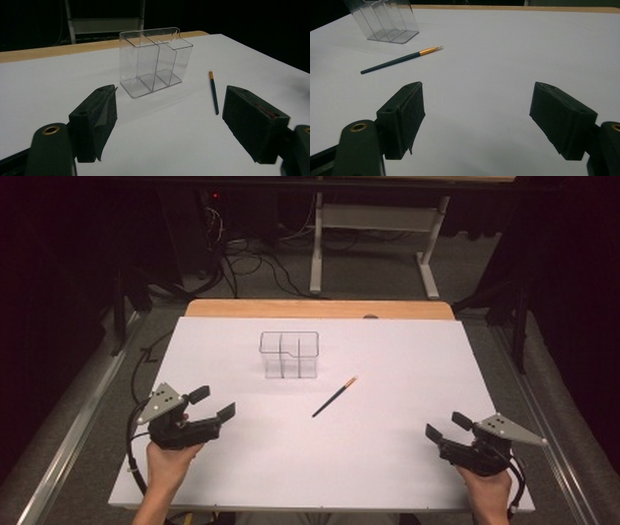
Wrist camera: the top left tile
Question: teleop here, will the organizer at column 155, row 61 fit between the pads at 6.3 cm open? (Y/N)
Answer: N

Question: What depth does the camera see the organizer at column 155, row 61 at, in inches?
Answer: approx. 10.4 in

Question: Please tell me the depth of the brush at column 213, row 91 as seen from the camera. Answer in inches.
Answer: approx. 13.3 in

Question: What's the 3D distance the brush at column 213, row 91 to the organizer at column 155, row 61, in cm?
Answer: approx. 15.3 cm

